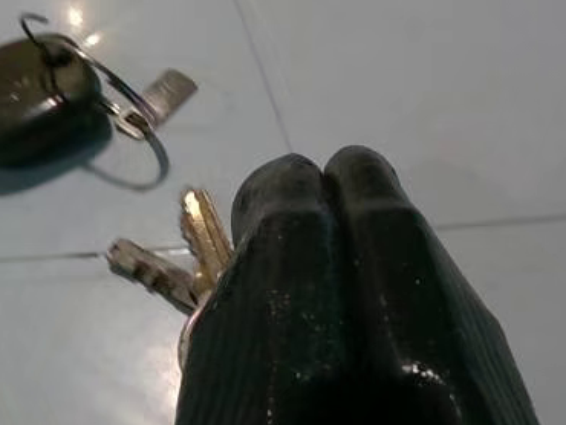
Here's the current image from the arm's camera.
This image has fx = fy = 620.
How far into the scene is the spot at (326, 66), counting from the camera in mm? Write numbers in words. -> one hundred forty-eight millimetres
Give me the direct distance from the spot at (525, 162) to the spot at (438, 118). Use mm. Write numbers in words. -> twenty-one millimetres
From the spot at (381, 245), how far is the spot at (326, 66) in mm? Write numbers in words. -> eighty-eight millimetres
